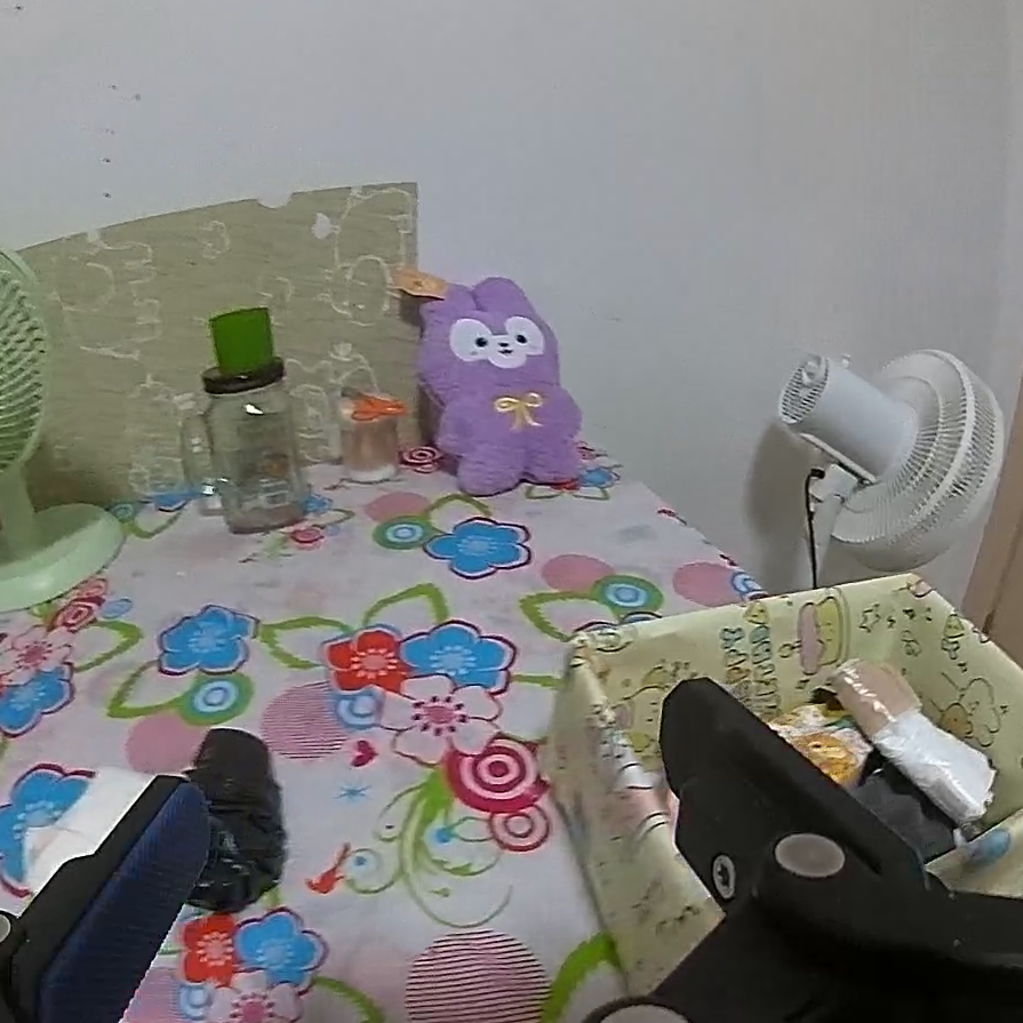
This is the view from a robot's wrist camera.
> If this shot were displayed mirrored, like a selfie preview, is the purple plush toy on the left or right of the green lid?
Left
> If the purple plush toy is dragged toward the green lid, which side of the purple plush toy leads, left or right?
Left
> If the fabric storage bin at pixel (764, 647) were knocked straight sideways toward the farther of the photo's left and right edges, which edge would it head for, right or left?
Left
